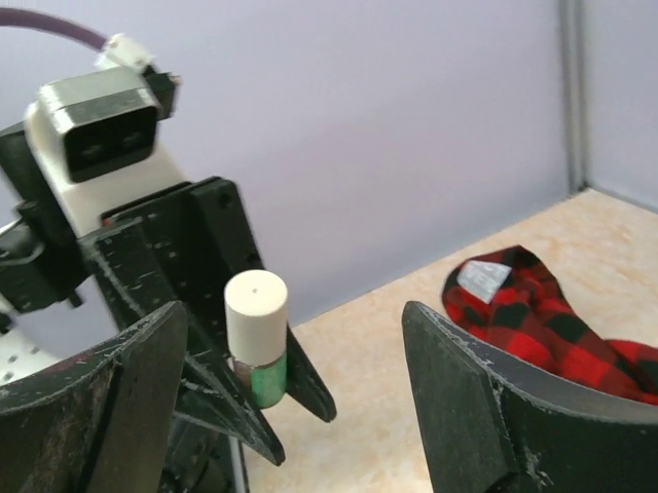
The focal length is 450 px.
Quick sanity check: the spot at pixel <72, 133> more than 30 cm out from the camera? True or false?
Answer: false
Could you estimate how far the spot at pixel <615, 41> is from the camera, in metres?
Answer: about 0.68 m
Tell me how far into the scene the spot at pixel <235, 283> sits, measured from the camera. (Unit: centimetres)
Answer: about 16 cm
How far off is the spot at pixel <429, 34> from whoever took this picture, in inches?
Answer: about 26 in
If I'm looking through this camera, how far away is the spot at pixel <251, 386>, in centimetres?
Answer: about 19 cm
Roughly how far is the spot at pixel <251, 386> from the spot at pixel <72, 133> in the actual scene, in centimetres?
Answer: about 12 cm
